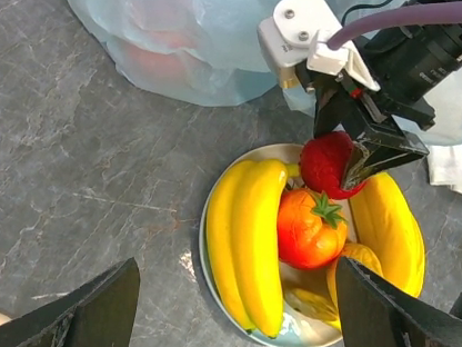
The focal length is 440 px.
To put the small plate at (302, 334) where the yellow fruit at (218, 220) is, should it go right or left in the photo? Left.
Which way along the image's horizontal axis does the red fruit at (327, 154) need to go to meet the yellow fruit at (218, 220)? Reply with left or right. Left.
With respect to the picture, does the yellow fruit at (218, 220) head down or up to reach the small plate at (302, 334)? Down.
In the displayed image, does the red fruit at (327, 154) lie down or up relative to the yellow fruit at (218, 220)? Up.
